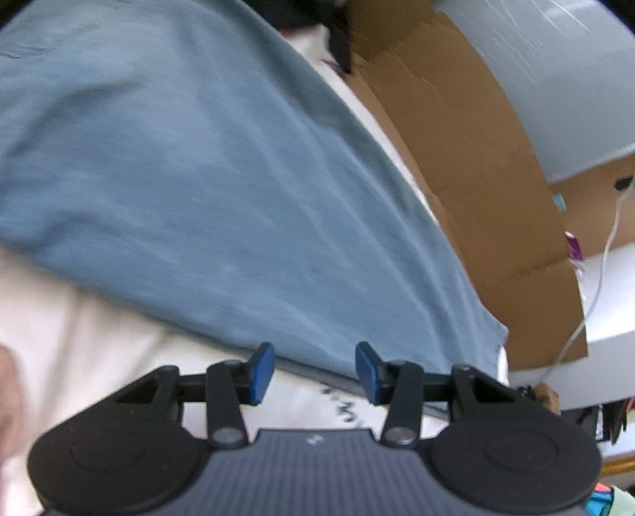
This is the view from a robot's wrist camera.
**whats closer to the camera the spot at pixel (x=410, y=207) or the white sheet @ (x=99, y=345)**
That would be the white sheet @ (x=99, y=345).

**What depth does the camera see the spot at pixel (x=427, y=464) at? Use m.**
The depth is 0.049 m.

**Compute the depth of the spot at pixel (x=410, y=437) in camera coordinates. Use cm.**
5.8 cm from the camera.

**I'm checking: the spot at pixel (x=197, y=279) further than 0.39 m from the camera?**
No

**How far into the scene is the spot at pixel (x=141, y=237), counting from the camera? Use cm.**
The depth is 13.5 cm.

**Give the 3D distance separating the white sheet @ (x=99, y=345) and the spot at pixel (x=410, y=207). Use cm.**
About 35.0 cm, straight-line.

